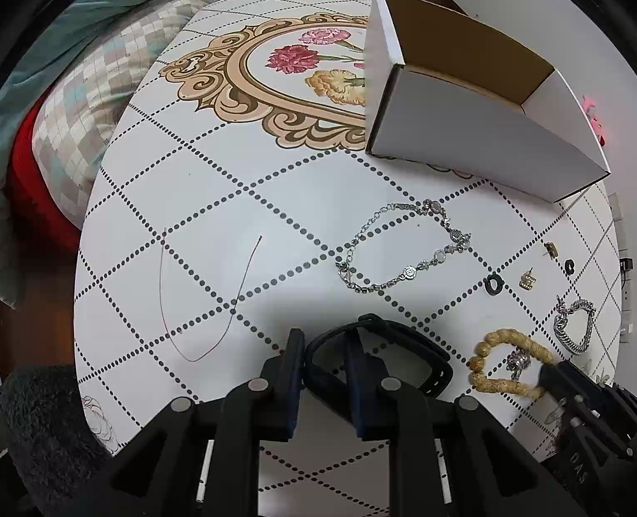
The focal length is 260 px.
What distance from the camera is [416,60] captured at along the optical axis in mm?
166

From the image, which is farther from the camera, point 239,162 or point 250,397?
point 239,162

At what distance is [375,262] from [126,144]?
0.700 feet

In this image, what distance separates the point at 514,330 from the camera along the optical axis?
0.426ft

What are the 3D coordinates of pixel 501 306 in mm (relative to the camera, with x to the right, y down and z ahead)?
(120, 30, 134)

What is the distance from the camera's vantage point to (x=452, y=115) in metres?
0.105

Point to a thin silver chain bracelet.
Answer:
[403,252]

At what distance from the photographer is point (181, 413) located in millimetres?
59

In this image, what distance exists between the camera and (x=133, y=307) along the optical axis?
12.8 cm

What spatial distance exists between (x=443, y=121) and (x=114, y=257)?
0.721ft

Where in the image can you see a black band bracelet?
(412, 346)

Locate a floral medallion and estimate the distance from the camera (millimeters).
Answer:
[295, 70], 164 millimeters

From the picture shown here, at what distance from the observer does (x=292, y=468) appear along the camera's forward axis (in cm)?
11.4

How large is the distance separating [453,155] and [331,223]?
0.093 meters

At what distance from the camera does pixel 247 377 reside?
0.124 metres

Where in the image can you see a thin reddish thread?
(187, 359)

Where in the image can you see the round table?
[194,194]

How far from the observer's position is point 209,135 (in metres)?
0.150

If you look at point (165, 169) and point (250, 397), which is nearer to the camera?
point (250, 397)

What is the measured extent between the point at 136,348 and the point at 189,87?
0.674ft

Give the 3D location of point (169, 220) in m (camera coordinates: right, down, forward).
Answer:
(-0.092, -0.025, 0.139)

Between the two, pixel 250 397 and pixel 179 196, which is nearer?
pixel 250 397
